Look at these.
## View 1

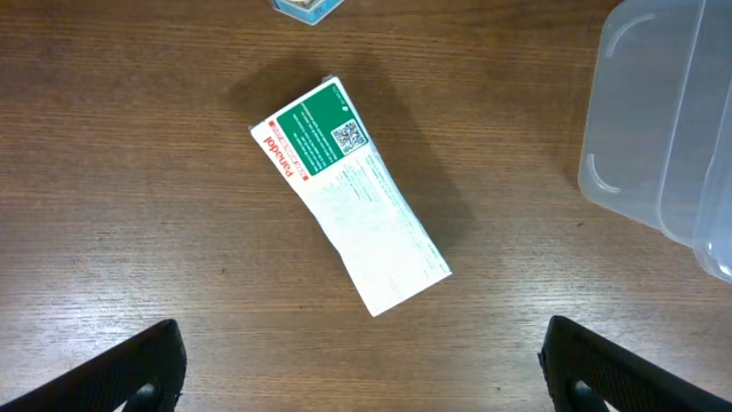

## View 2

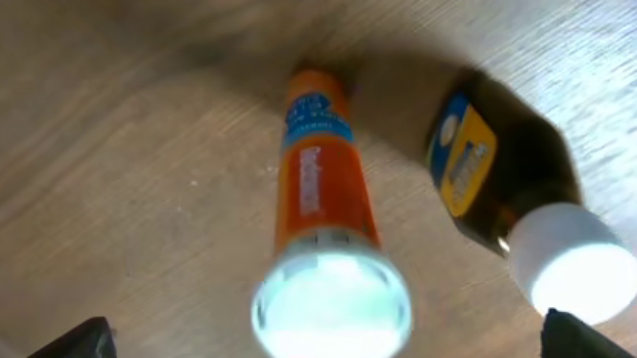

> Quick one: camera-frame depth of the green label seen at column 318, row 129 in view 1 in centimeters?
Around 18.4 cm
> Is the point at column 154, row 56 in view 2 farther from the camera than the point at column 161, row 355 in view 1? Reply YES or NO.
YES
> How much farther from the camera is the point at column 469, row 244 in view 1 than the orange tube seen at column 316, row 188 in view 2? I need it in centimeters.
10.6 cm
